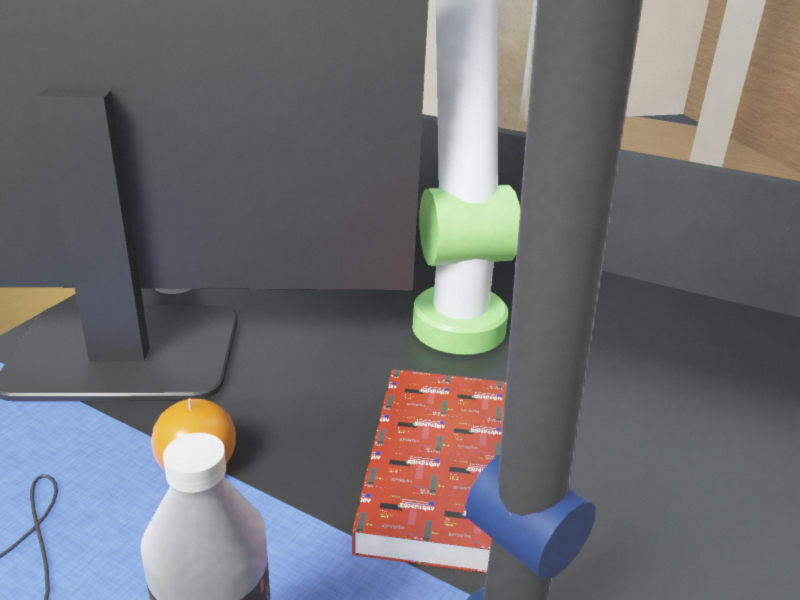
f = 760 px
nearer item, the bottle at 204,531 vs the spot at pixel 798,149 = bottle at 204,531
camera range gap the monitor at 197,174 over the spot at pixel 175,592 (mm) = 317
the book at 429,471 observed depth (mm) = 633
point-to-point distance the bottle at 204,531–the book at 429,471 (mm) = 275
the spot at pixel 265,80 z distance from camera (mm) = 671
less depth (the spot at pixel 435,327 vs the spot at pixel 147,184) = spot at pixel 147,184
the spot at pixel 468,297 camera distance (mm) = 817
